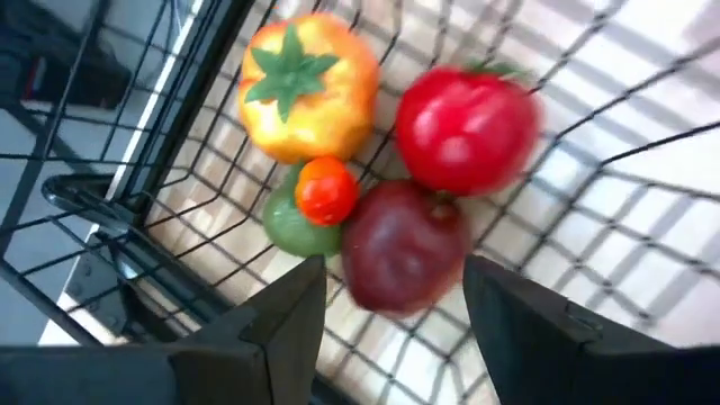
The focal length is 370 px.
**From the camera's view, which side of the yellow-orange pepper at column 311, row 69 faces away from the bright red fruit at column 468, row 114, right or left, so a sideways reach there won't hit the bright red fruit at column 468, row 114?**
left

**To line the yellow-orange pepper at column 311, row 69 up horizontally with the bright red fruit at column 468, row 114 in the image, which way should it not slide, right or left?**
left

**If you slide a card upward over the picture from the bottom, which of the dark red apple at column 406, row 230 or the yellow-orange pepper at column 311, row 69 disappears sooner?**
the dark red apple

